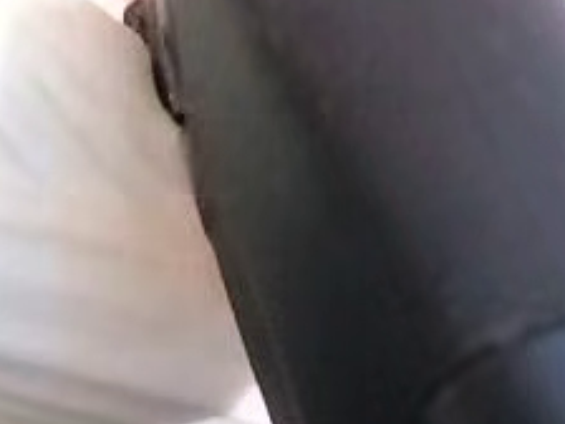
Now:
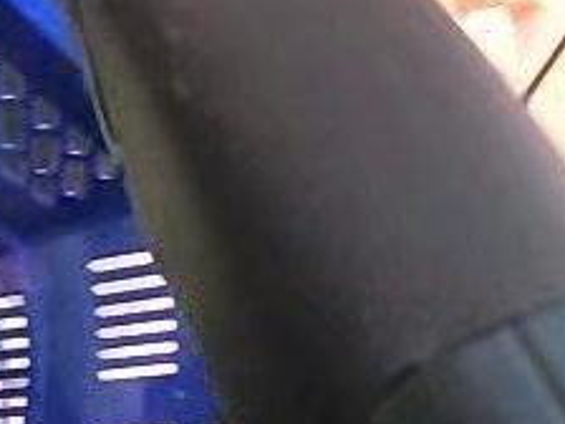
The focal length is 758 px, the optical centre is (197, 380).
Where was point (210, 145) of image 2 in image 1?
on the gripper
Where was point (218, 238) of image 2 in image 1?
on the gripper
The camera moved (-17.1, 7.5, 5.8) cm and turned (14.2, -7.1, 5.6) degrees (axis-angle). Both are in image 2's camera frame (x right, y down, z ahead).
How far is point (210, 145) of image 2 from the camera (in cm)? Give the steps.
In image 1: it moves with the camera, so can't triangulate
Depth ≈ 6.4 cm
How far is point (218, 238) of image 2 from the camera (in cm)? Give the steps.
In image 1: it moves with the camera, so can't triangulate
Depth ≈ 6.4 cm
